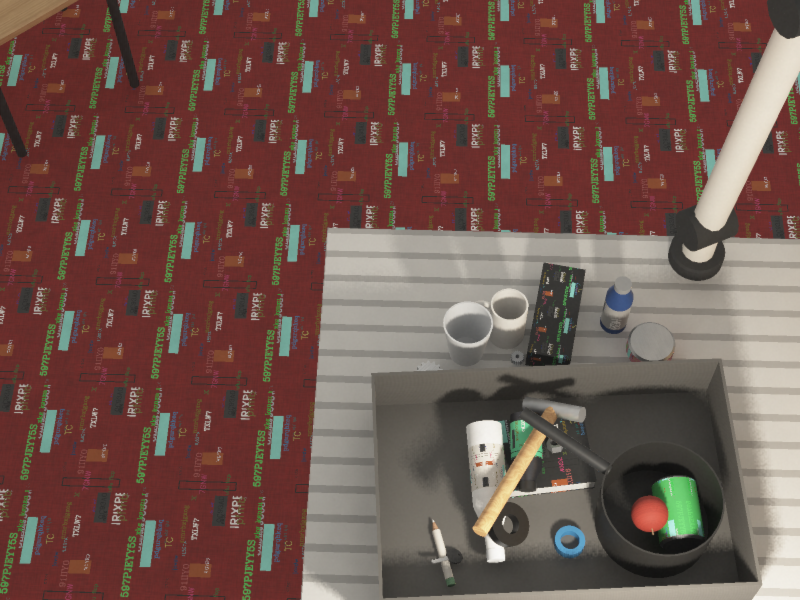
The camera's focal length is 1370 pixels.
[INFO] distance camera to the hammer @ 525,457: 2.3 metres
[INFO] the mug @ 507,317 distance from lens: 2.5 metres
[INFO] the mug @ 507,317 → the key @ 450,557 length: 0.5 metres
[INFO] the point at 769,215 observed depth: 3.7 metres
[INFO] range the point at 769,215 to the bottle @ 486,472: 1.7 metres
[INFO] the bottle @ 486,472 depth estimate: 2.3 metres
[INFO] the hammer @ 525,457 → the point at 547,286 length: 0.4 metres
